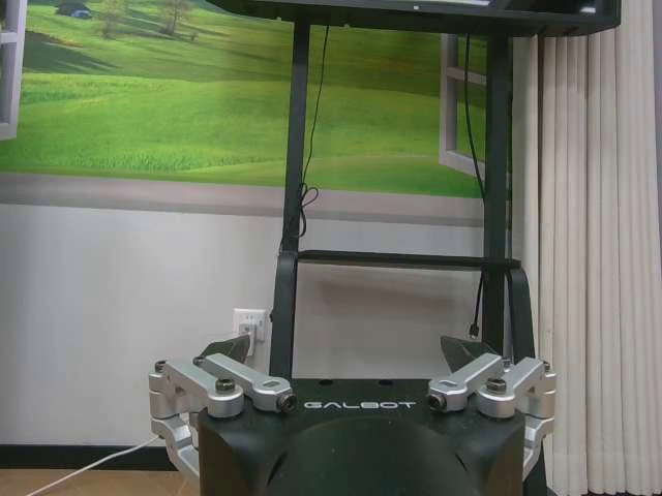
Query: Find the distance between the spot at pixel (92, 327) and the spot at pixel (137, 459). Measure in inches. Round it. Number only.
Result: 14
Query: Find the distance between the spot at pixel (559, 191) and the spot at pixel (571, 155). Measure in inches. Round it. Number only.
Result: 4
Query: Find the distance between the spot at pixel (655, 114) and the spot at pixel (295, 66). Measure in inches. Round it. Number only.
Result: 38
